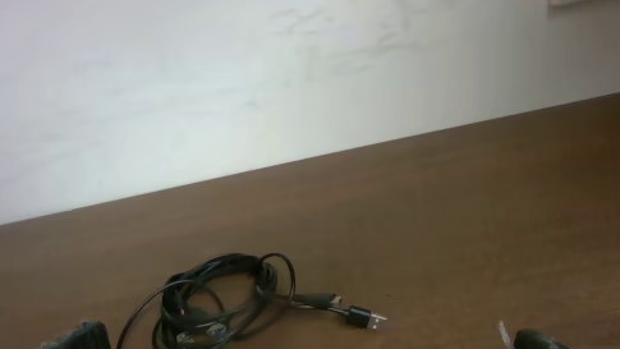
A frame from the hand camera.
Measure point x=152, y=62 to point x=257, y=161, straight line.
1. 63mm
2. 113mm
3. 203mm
3

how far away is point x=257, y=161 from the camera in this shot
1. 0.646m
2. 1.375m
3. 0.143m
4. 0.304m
1

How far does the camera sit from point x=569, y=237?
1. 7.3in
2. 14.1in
2

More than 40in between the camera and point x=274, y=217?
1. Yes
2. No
2

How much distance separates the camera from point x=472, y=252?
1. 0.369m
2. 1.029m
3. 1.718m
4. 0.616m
1

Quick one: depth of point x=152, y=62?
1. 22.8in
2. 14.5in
1

